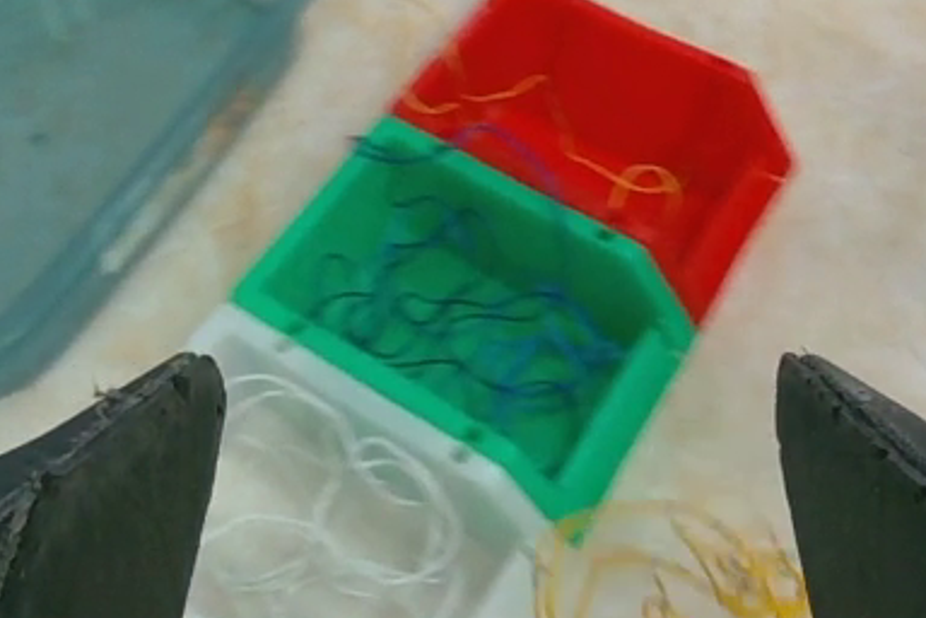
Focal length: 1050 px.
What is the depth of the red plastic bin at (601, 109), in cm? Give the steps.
Actual size: about 17.8 cm
Edges: (469, 22), (757, 221)
Apparent size = sqrt((757 - 469)^2 + (221 - 22)^2) = 350 px
Depth = focal length * actual size / apparent size = 1050 * 17.8 / 350 = 53.4 cm
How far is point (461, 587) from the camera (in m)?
0.460
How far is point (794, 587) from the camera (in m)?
0.469
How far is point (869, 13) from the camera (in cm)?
65.1
